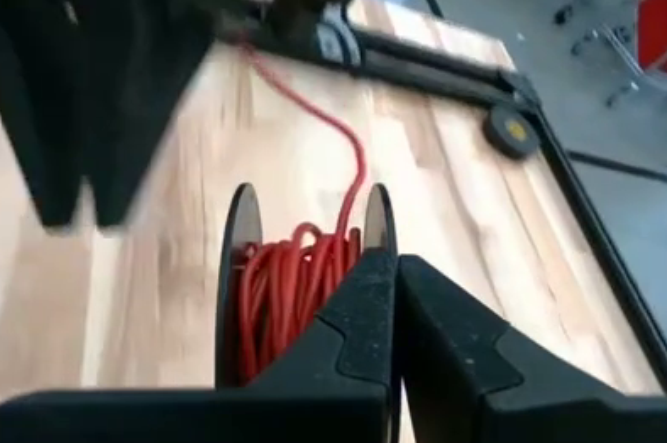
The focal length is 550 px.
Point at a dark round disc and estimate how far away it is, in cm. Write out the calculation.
Location: (512, 136)
Opposite edges: (490, 113), (530, 153)
Size in the image = √((530 − 490)² + (153 − 113)²) = 57 px
Real size ≈ 7.1 cm
Distance from the camera = focal length × real size ÷ size in the image = 550 × 7.1 ÷ 57 = 68.5 cm
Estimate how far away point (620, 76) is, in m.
3.142
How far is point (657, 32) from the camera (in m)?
2.816
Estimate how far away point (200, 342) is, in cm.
36.0
